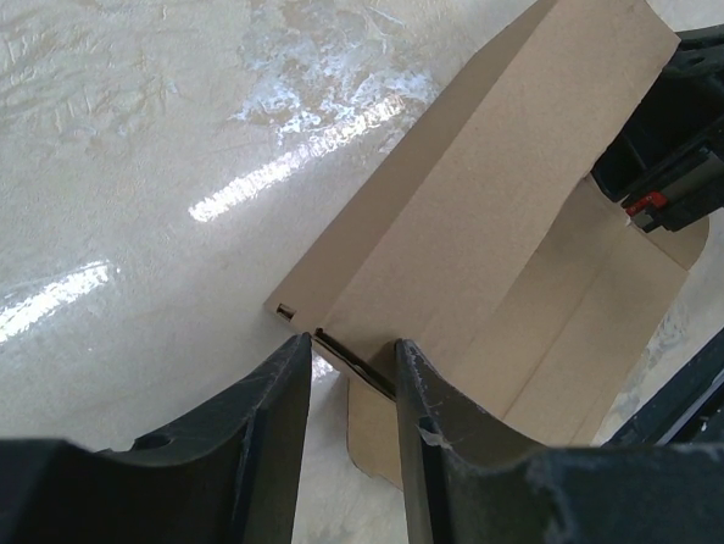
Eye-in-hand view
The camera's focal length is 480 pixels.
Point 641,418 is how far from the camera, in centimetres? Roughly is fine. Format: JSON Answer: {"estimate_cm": 29}
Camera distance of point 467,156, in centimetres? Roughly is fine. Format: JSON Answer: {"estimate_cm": 16}
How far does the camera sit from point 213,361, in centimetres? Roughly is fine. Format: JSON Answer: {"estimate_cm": 22}
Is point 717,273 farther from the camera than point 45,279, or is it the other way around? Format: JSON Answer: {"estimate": "point 717,273"}
